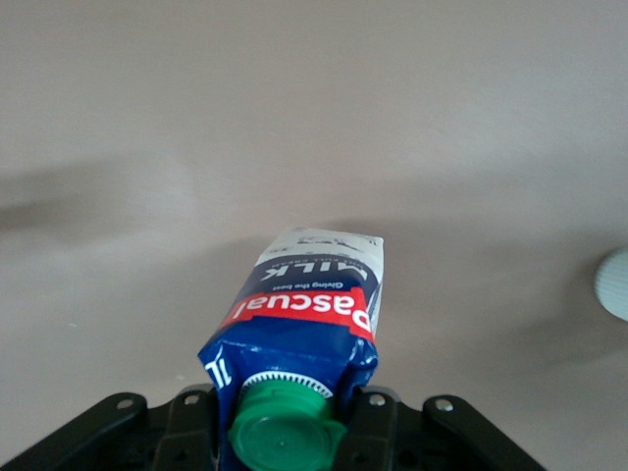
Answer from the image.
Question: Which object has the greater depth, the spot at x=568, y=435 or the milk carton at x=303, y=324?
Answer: the spot at x=568, y=435

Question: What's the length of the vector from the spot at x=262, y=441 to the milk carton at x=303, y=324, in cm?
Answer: roughly 3.7 centimeters

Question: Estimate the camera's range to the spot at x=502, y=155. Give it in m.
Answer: roughly 0.377 meters

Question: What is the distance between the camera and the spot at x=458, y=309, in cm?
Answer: roughly 39.3 centimeters

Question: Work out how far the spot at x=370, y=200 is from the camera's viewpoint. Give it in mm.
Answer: roughly 376 millimeters

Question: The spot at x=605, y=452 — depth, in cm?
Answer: roughly 41.9 centimeters

